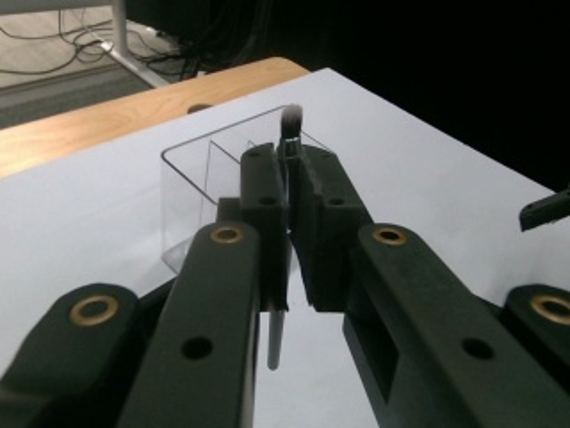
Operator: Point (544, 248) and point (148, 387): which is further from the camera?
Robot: point (544, 248)
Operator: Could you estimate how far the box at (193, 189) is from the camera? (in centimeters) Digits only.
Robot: 22.2
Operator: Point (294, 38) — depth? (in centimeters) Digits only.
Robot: 140.2
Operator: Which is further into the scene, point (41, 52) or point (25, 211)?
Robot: point (41, 52)
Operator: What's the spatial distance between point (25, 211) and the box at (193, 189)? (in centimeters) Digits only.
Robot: 17.8
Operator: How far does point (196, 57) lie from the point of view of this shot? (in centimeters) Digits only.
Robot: 198.2
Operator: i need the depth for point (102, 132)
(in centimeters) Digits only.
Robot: 42.7
